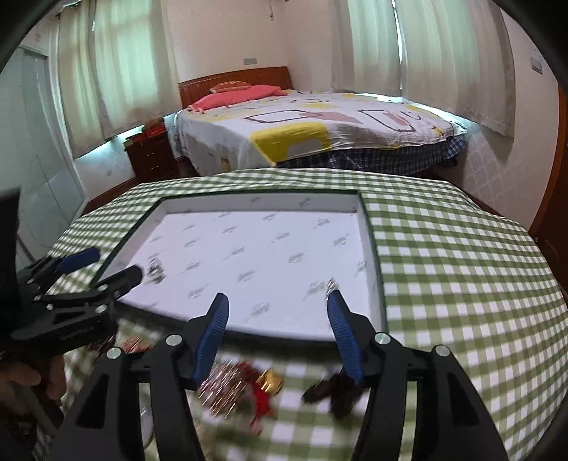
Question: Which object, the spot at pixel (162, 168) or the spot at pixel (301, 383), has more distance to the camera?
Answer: the spot at pixel (162, 168)

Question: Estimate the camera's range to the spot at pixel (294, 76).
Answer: 2143 mm

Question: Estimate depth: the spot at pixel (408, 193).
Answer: 370 mm

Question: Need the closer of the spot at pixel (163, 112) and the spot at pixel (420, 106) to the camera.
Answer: the spot at pixel (420, 106)

